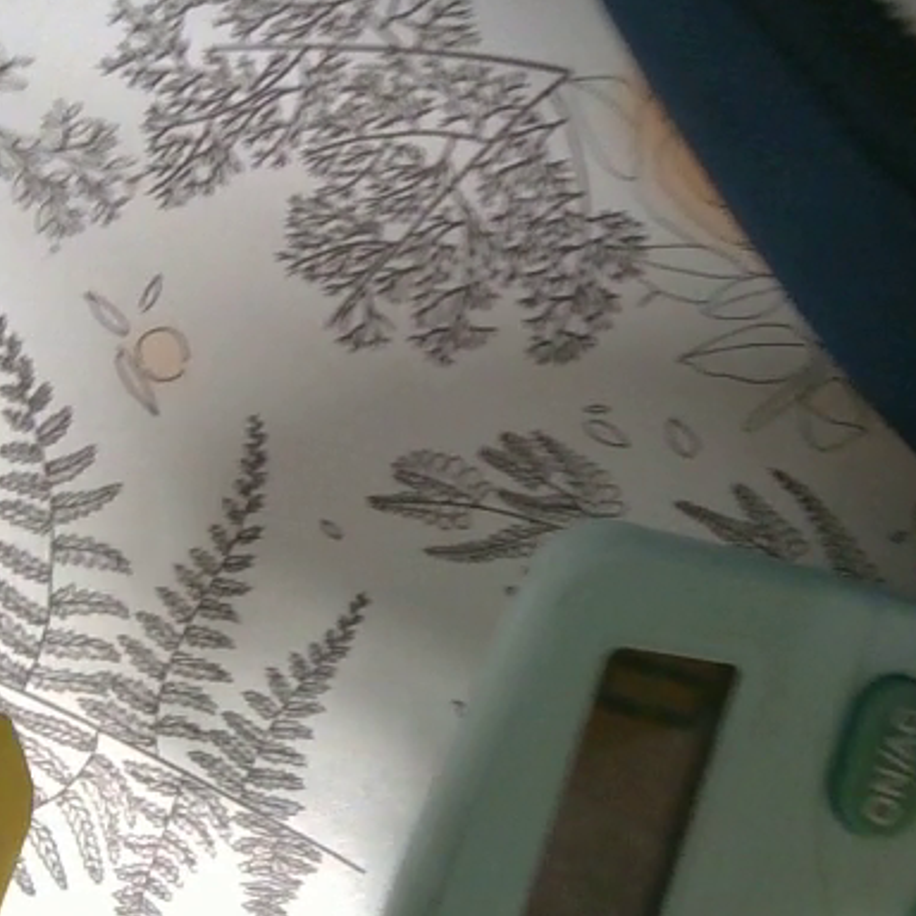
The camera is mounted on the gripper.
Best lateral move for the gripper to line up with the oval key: right.
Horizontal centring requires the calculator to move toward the left.
